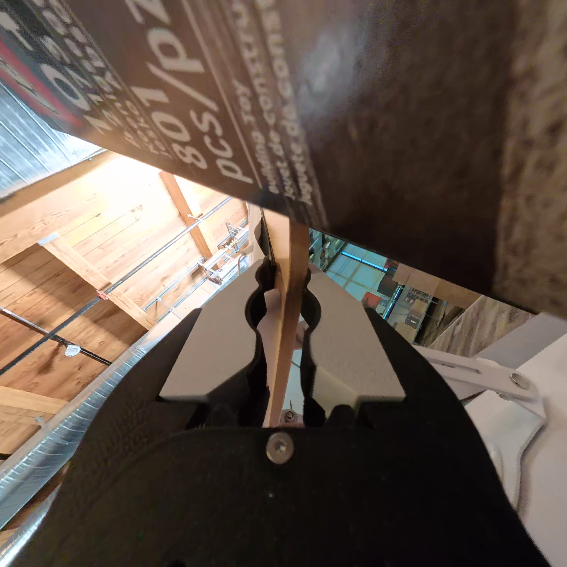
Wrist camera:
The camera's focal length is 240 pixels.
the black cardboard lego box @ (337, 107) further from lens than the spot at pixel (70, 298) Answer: No.
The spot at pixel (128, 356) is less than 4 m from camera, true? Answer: Yes.
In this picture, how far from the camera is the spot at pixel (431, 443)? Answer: It's roughly 0.054 m from the lens.
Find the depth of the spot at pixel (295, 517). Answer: About 0.041 m.
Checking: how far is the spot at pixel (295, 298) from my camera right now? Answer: About 0.119 m from the camera.
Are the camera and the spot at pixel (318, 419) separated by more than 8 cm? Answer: Yes.
